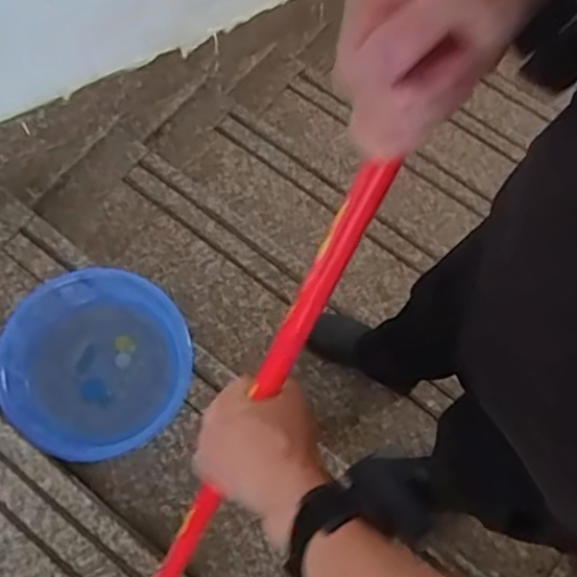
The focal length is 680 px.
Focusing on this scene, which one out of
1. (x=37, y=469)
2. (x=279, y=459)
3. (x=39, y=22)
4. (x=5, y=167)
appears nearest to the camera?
(x=279, y=459)

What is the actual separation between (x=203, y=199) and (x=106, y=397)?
0.542m

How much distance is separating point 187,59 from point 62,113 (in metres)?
0.388

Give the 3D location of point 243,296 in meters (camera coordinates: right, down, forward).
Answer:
(-0.094, 0.018, 1.412)

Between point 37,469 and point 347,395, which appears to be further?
point 347,395

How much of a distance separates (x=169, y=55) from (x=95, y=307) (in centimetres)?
66.8

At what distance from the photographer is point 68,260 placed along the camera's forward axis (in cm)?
129.3

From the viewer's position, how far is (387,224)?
1.628 metres

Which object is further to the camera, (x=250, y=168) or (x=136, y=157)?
(x=250, y=168)

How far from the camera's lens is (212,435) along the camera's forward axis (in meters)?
0.511

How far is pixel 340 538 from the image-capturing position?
0.418m

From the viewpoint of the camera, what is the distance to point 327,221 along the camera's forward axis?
1.629 meters

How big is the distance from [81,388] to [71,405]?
0.126 feet

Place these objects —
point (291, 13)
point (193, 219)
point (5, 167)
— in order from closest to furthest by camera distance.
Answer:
point (5, 167) < point (193, 219) < point (291, 13)

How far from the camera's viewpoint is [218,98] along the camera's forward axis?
179.4 centimetres

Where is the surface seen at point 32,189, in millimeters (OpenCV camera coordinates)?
(-543, -210, 1441)

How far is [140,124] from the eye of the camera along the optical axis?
1628 millimetres

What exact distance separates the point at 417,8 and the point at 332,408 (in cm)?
108.8

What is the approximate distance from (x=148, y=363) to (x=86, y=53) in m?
0.614

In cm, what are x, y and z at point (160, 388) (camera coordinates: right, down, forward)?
(-22.3, 17.4, 117.0)

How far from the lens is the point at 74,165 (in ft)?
4.868

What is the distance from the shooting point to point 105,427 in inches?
43.30

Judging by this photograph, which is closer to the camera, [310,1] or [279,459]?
[279,459]
